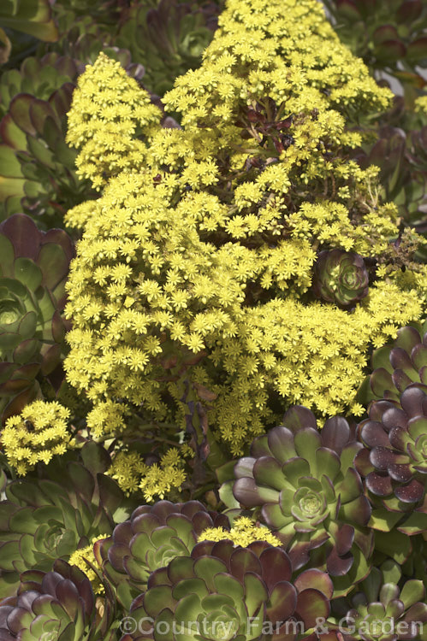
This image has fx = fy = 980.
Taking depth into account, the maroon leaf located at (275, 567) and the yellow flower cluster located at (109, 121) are 0.562m apart.
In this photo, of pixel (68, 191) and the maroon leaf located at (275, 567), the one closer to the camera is the maroon leaf located at (275, 567).
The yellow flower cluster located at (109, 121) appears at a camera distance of 1.185m.
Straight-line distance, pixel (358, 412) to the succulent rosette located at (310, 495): 0.119m.
